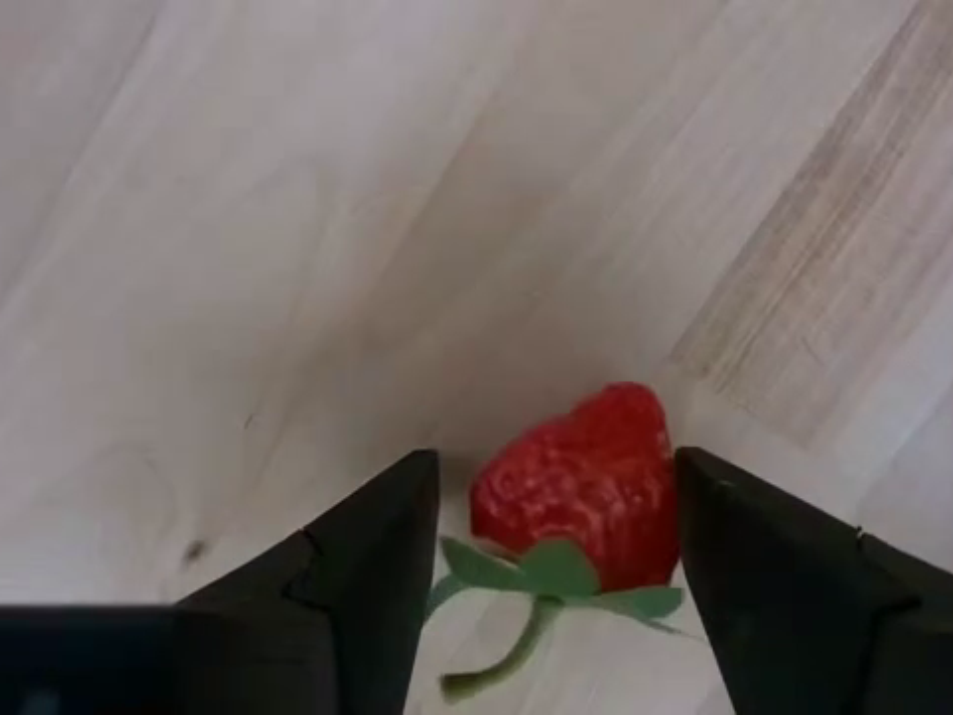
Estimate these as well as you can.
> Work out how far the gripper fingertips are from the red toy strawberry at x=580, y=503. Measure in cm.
2.0 centimeters.
